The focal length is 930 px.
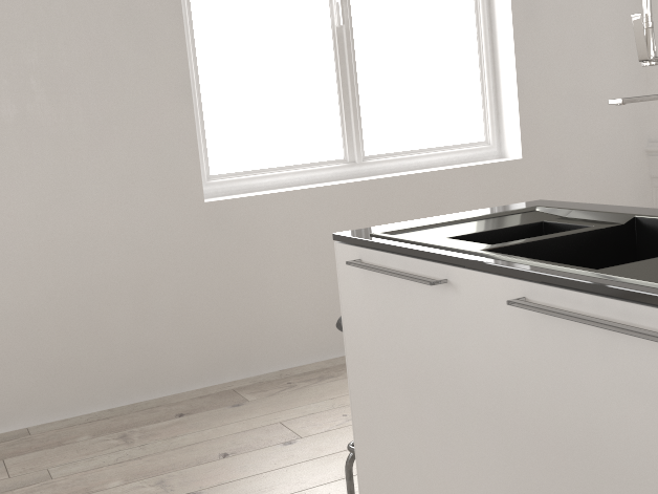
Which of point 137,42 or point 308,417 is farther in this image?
point 137,42

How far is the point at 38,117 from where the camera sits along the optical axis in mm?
3794

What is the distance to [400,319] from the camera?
1994 millimetres

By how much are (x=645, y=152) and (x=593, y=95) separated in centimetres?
49

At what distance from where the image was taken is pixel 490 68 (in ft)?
16.1

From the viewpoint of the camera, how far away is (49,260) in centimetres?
387

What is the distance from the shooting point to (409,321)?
6.44 feet

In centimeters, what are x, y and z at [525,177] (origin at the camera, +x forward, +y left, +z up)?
(487, -104, 36)

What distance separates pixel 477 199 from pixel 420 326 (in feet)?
9.56

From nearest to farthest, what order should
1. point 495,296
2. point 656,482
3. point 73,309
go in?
point 656,482 < point 495,296 < point 73,309

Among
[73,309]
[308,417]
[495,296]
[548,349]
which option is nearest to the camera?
[548,349]

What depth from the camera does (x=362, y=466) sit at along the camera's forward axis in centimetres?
230

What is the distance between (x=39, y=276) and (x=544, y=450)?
2761 mm

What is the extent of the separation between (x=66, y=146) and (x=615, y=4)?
3.04m

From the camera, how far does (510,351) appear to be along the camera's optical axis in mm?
1641

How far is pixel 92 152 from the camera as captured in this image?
12.8 ft

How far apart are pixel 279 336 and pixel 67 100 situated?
1427 mm

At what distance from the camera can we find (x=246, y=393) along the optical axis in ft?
13.2

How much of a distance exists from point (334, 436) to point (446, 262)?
1.75 meters

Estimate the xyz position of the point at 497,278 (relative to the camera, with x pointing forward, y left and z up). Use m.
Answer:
(1.64, -0.30, -0.06)

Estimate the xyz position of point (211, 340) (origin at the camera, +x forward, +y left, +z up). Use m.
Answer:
(4.20, 0.53, -0.42)

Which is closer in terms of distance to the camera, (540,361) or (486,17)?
(540,361)

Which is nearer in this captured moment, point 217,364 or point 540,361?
point 540,361
